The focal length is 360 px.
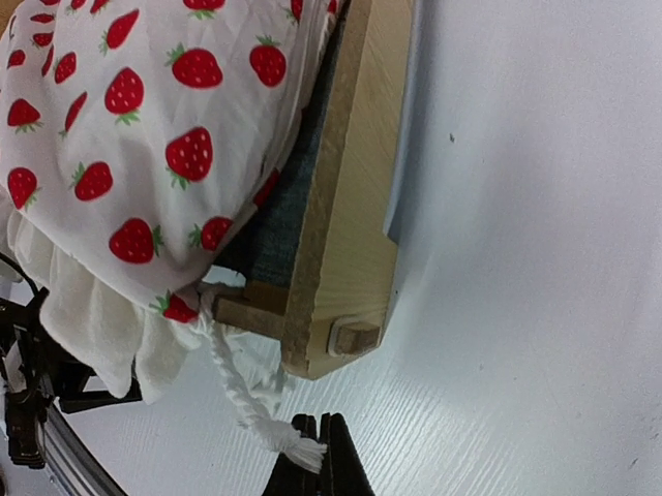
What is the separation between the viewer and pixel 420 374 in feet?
0.636

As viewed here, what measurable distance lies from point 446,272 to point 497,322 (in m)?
0.042

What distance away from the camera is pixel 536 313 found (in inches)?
6.83

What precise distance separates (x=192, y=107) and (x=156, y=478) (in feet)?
1.071

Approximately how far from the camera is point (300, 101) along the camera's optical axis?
131 mm

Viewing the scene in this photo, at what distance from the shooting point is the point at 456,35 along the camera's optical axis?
0.211m

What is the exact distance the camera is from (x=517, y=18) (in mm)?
195

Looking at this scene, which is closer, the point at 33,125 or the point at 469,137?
the point at 33,125

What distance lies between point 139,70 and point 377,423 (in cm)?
21.6

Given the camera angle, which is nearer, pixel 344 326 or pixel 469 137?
pixel 344 326

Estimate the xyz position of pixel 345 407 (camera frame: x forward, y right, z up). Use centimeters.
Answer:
(20.8, 1.4, -10.0)

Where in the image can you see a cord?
(240, 398)

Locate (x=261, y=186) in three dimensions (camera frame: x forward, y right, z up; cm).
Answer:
(13.1, -2.3, 2.3)

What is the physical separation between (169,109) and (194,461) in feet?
0.888

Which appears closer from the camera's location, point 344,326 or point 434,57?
point 344,326

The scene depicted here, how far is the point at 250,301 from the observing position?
129 mm

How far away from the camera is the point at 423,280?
20.1cm

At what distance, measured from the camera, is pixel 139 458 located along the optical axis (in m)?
0.272
